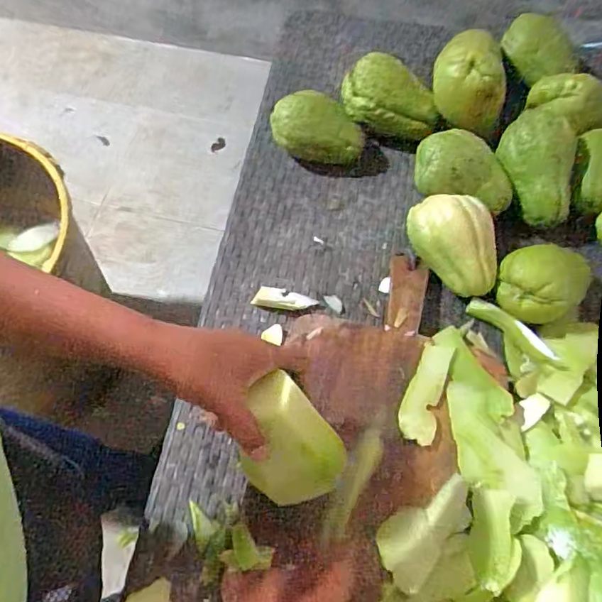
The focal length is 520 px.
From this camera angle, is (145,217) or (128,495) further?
(145,217)

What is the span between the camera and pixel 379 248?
626 millimetres

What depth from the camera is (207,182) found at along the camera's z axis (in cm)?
154.1

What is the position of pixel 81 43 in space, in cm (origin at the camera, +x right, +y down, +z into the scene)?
(-74.3, -87.0, 174.4)

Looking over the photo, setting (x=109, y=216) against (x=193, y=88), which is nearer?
(x=109, y=216)

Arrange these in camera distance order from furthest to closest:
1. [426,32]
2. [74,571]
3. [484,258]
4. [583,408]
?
1. [426,32]
2. [484,258]
3. [583,408]
4. [74,571]

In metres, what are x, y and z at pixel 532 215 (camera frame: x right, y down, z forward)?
(0.275, -0.102, 0.615)

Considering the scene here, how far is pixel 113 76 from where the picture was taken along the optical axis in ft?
5.575

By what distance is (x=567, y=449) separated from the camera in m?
0.484

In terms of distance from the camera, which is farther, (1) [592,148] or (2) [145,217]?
(2) [145,217]

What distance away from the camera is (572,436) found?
497 mm

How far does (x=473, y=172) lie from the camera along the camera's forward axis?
591 mm

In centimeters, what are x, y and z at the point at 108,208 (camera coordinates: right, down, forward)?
(-54.3, -26.2, 145.9)

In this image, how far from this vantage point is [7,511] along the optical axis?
1.013 ft

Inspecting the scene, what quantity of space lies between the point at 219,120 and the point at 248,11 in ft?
1.133

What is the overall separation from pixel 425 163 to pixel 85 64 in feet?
5.065

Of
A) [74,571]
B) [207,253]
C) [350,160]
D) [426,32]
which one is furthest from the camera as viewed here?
[207,253]

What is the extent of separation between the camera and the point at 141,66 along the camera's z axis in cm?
172.8

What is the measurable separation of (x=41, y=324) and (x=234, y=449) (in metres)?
0.260

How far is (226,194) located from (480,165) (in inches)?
40.67

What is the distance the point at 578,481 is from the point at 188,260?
3.623 feet

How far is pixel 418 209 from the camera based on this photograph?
58.0 centimetres

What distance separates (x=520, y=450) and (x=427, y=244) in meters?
0.225
